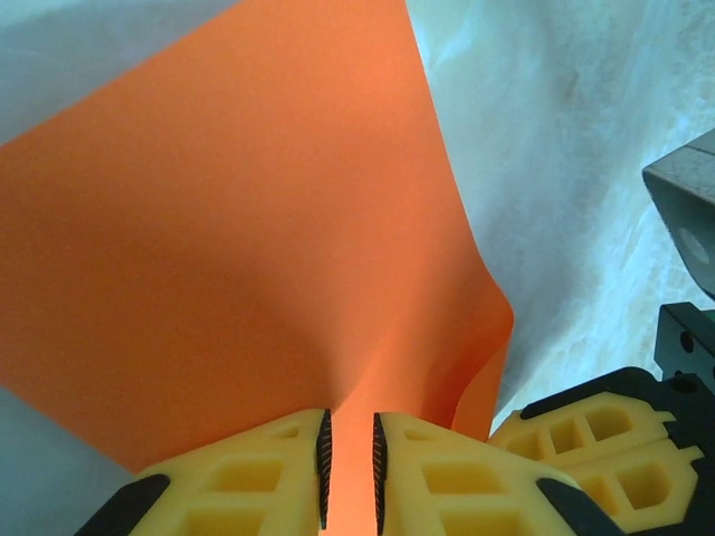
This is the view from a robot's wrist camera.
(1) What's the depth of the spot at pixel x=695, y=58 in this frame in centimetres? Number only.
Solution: 22.3
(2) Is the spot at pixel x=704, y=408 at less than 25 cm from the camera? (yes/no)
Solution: Yes
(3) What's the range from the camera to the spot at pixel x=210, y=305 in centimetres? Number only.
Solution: 8.0
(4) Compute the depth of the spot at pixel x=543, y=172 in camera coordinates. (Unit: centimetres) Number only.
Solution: 14.9
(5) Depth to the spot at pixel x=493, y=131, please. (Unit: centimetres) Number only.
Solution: 12.5
